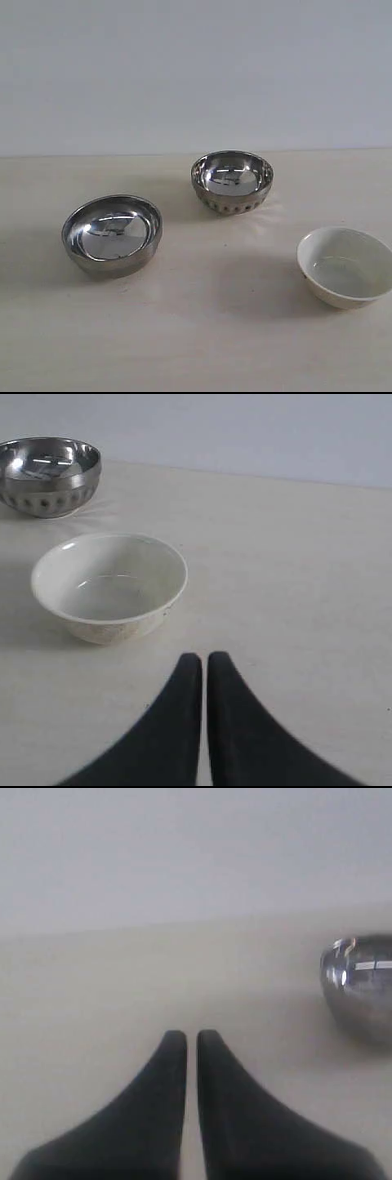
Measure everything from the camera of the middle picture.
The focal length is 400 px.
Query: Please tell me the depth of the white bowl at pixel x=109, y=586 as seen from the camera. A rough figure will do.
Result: 40 centimetres
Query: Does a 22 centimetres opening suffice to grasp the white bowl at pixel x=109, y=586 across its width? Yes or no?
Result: yes
